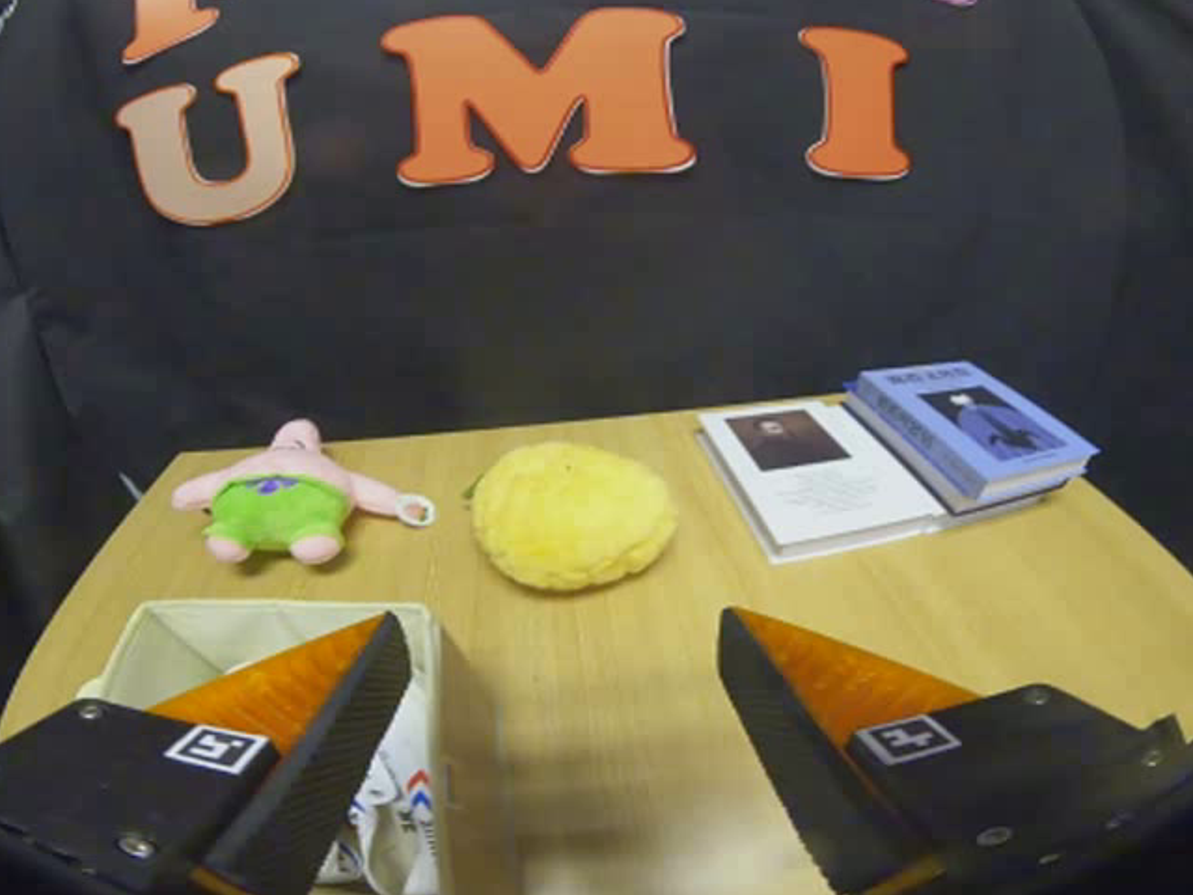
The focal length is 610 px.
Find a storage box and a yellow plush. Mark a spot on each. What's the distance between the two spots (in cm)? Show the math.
Storage box: at (183, 640), depth: about 32.5 cm
Yellow plush: at (573, 515), depth: about 46.1 cm
Gap across the image: about 27.5 cm
Depth gap = 46.1 - 32.5 = 13.6 cm
Distance = sqrt(gap across the image^2 + depth gap^2) = sqrt(27.5^2 + 13.6^2) = 30.7 cm
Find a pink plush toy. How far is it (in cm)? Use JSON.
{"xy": [284, 500], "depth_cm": 51.2}
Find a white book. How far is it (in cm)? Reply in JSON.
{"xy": [830, 496], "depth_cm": 56.0}
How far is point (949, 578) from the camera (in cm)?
46.6
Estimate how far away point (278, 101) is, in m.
0.627
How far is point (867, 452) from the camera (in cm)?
63.1
